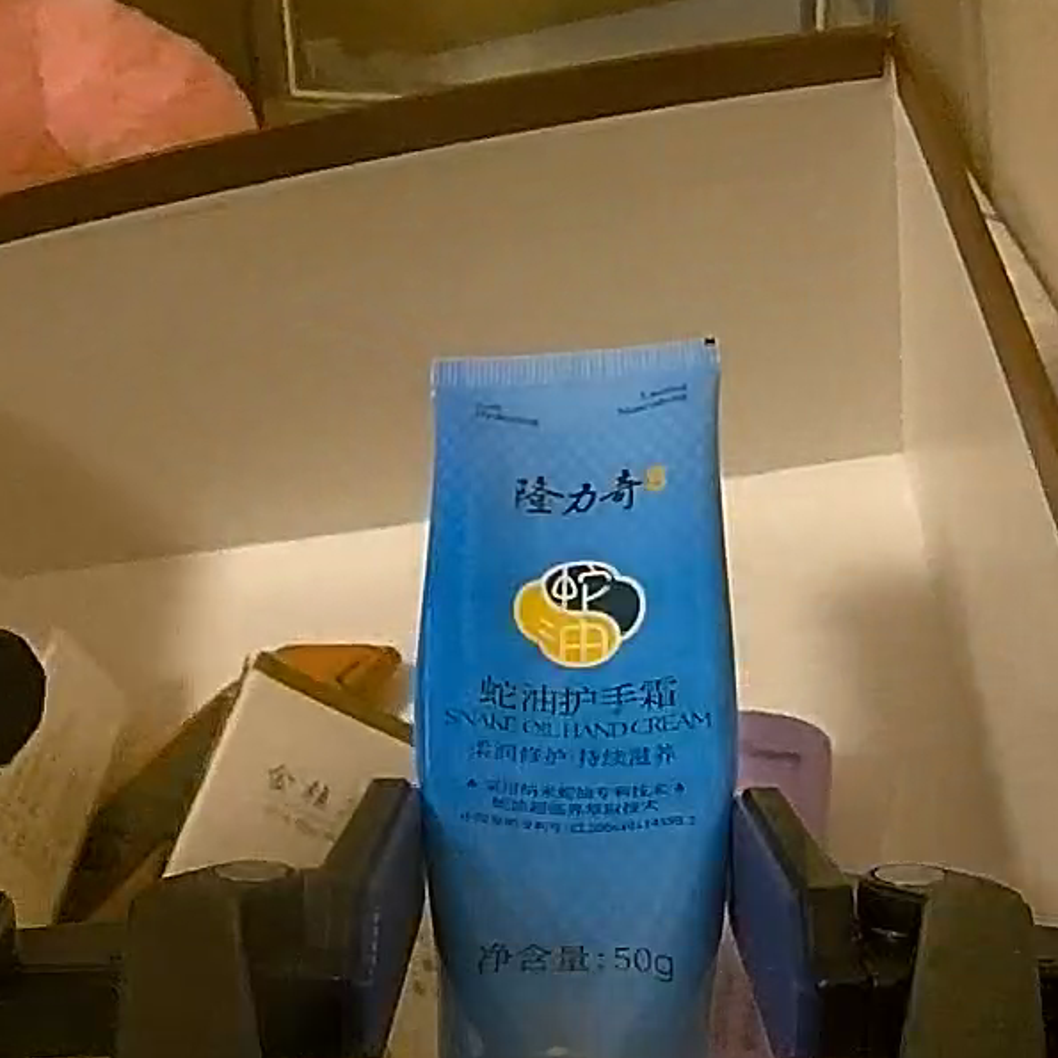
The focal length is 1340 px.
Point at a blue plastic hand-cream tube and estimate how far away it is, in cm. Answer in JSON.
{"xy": [577, 692], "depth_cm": 15.2}
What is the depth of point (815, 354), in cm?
29.1
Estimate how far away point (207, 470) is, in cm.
31.3
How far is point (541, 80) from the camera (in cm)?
24.2
